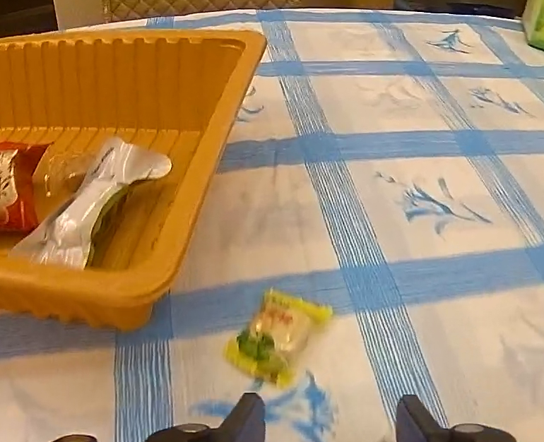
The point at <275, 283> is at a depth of 0.256 meters.
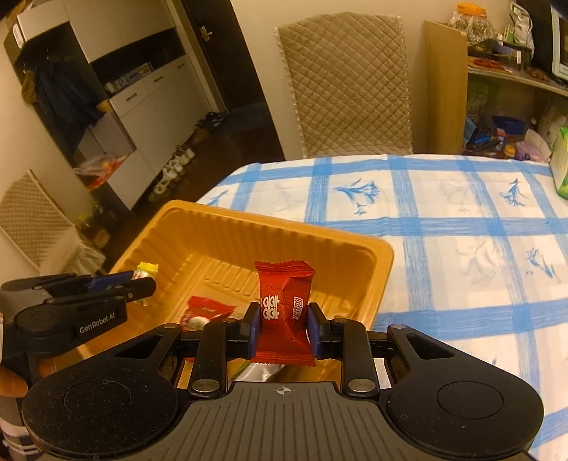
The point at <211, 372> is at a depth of 0.063 meters.
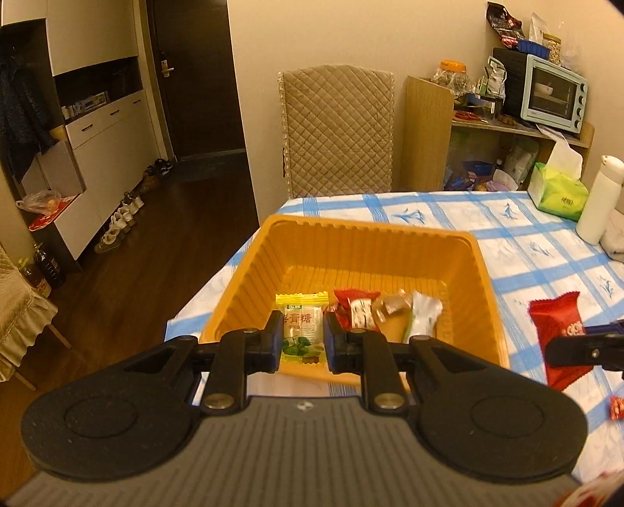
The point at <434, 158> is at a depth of 0.975 meters.
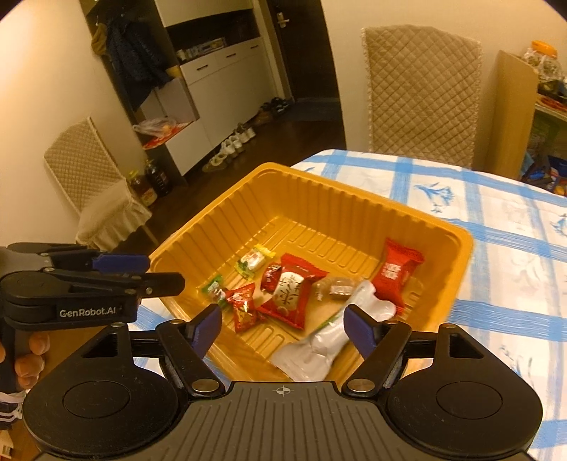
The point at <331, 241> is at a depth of 0.311 meters.
